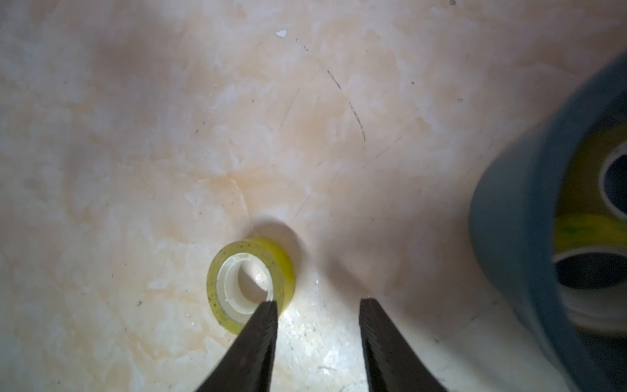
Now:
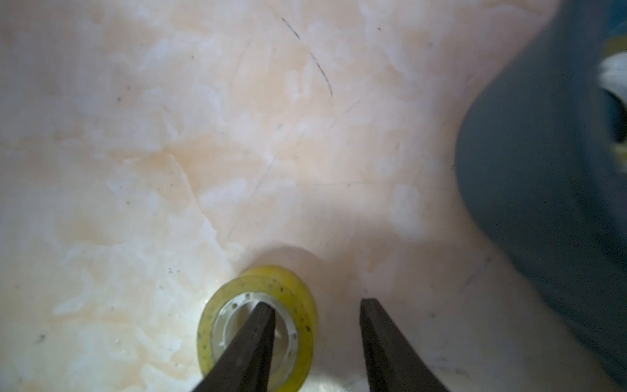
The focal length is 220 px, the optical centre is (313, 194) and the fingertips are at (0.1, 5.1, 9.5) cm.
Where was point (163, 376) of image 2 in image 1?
[219, 347]
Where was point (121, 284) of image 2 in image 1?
[193, 274]
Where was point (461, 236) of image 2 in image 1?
[470, 278]
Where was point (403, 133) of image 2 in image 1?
[426, 179]
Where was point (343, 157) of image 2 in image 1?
[370, 195]
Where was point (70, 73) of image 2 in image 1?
[163, 108]
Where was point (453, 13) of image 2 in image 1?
[486, 70]
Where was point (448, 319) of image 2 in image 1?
[451, 347]
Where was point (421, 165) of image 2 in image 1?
[440, 210]
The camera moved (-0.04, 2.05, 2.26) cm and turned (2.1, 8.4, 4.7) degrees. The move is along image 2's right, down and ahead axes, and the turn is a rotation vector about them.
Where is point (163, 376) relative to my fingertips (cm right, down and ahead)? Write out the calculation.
Same point in image 1: (219, 347)
Lens distortion: small
Without the rotation = (219, 347) rotated by (-2.1, -8.4, -4.7) degrees = (190, 381)
Shift in x = 190 - 163 = 27 px
Pixels from centre = 190 - 313 = -123 px
Depth = (focal length * move right - pixels from centre * move ahead) / shift = (220 * (-0.04) - (-123) * 2.26) / 27 = (-8.8 - (-277.98)) / 27 = 269.18 / 27 = 10.0 cm
Right of the camera ≈ -6.8 cm
Down from the camera ≈ 7.7 cm
From the fingertips = (right, down, depth) - fingertips = (-6.8, 7.7, 10.0) - (0.1, 5.1, 9.5) = (-6.9, 2.6, 0.5) cm
If I closed now, would that point be between the fingertips? no
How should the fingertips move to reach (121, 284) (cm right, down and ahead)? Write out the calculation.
Same point in image 1: (193, 274)
Lens distortion: small
Without the rotation = (193, 274) rotated by (-2.1, -8.4, -4.7) degrees = (153, 304)
Shift in x = 153 - 121 = 32 px
Pixels from centre = 153 - 313 = -160 px
Depth = (focal length * move right - pixels from centre * move ahead) / shift = (220 * (-0.04) - (-160) * 2.26) / 32 = (-8.8 - (-361.6)) / 32 = 352.8 / 32 = 11.0 cm
Right of the camera ≈ -9.6 cm
Down from the camera ≈ 4.2 cm
From the fingertips = (right, down, depth) - fingertips = (-9.6, 4.2, 11.0) - (0.1, 5.1, 9.5) = (-9.7, -0.9, 1.5) cm
If I closed now, would that point be between the fingertips? no
